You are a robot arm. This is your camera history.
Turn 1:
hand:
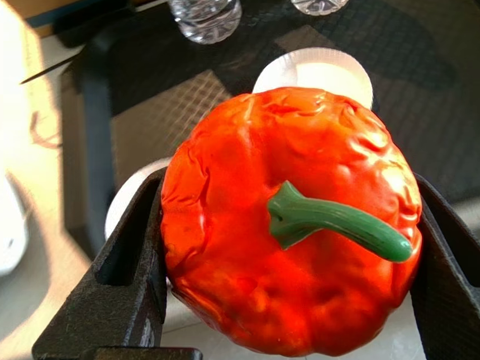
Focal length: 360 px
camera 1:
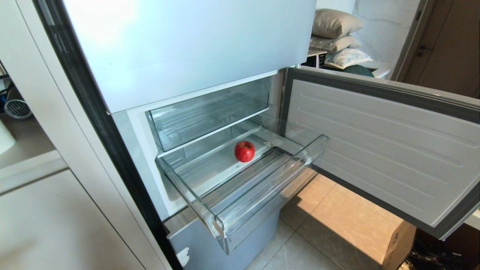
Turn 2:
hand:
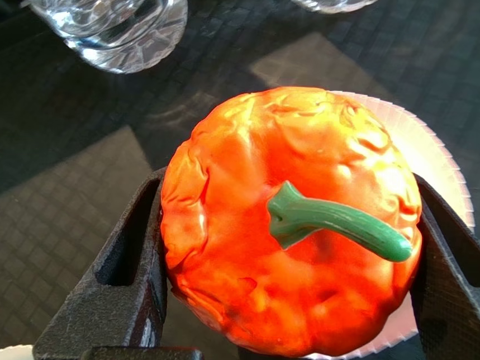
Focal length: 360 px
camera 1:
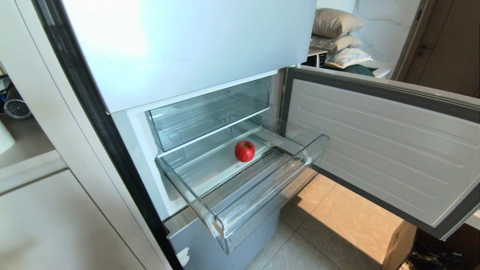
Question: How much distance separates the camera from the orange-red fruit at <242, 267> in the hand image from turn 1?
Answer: ~8.0 cm

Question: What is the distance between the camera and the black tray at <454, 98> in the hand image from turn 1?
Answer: ~30.5 cm

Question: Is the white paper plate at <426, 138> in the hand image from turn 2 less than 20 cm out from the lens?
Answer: yep

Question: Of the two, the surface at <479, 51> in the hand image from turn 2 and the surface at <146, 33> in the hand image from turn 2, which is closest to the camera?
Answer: the surface at <479, 51> in the hand image from turn 2

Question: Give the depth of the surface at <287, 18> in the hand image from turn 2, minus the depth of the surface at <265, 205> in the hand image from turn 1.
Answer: 11.4 cm

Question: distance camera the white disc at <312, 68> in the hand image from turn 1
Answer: ~34.0 cm

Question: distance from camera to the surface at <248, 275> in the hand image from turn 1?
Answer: ~8.0 cm

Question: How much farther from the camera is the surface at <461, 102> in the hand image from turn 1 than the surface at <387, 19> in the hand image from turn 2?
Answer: 12.4 cm

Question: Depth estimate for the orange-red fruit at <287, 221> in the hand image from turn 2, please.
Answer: ~7.4 cm

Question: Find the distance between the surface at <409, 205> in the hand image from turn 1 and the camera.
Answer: ~8.0 cm

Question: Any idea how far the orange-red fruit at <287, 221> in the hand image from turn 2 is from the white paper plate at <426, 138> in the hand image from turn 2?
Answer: ~9.8 cm

